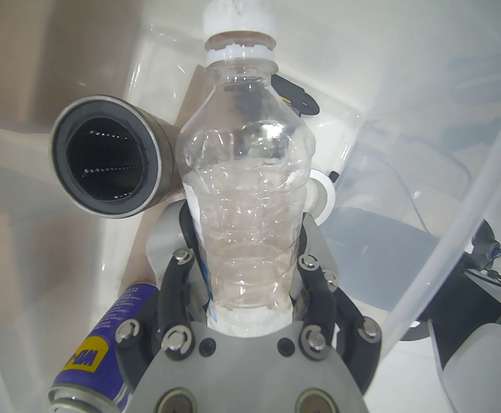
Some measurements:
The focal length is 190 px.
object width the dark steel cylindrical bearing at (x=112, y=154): 53 millimeters
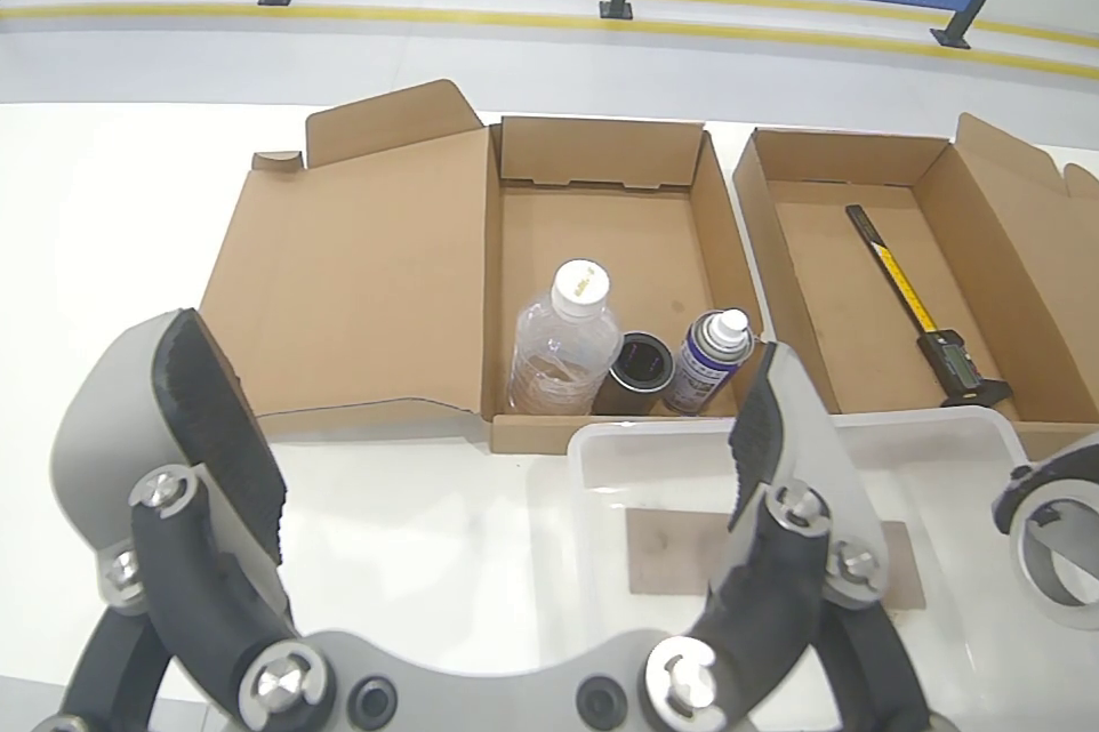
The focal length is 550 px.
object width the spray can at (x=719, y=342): 40 millimeters
